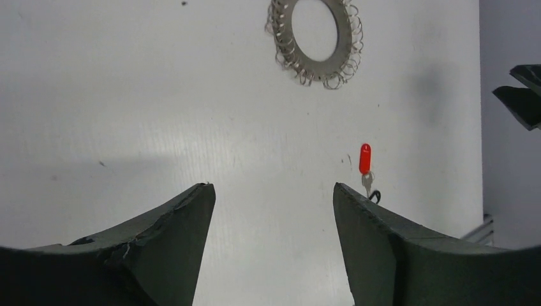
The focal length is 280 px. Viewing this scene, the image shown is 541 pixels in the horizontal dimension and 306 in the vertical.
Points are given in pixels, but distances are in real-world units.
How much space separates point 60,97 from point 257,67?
0.18 metres

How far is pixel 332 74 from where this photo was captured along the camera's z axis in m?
0.37

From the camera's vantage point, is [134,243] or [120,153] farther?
[120,153]

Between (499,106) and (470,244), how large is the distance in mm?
729

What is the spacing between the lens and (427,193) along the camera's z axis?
0.51 m

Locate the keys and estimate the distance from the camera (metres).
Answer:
(365, 159), 0.409 metres

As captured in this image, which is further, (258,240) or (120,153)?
(258,240)

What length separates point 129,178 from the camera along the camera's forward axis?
24.1 centimetres

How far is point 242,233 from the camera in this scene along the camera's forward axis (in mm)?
302

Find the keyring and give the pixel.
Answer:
(284, 32)

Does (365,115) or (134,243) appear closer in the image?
(134,243)

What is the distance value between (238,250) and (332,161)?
0.550 feet

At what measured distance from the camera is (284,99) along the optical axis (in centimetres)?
32.7

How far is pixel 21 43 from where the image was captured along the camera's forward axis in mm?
200

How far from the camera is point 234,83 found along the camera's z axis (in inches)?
11.48

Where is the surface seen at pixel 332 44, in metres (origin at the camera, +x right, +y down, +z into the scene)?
(0.077, -0.149, 0.369)

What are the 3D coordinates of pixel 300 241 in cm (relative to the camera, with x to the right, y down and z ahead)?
(3.2, 10.8, 34.7)

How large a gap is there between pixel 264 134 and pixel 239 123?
1.29 inches

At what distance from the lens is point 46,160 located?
0.21 m
